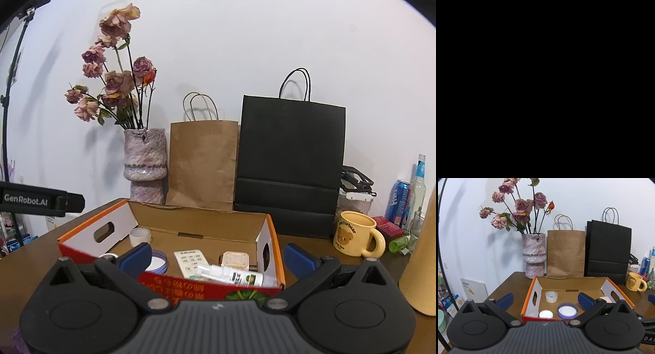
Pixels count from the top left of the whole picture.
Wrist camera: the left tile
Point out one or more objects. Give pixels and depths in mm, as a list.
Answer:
- yellow mug (356,233): 349 mm
- white bottle (231,274): 267 mm
- orange-rimmed cardboard box (269,222): 360 mm
- remote (190,260): 310 mm

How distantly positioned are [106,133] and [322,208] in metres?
0.758

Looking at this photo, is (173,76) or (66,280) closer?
(66,280)

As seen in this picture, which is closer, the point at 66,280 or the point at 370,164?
the point at 66,280

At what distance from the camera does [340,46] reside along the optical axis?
0.392 metres

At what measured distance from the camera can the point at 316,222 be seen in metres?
0.442

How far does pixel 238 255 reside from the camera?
1.044 ft

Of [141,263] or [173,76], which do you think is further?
[173,76]

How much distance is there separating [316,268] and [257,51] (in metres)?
0.593

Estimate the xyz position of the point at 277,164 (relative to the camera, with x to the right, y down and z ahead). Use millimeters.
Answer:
(132, -73, 441)

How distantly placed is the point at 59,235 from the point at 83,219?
0.105 meters

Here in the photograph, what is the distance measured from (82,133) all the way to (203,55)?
1.939 feet

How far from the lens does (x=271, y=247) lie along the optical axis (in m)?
0.297

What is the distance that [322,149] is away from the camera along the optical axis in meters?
0.404

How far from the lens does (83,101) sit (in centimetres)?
41.0

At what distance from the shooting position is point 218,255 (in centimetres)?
37.4

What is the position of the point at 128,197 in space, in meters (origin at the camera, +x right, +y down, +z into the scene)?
(-0.337, 0.003, 0.703)

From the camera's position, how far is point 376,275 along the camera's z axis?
66mm
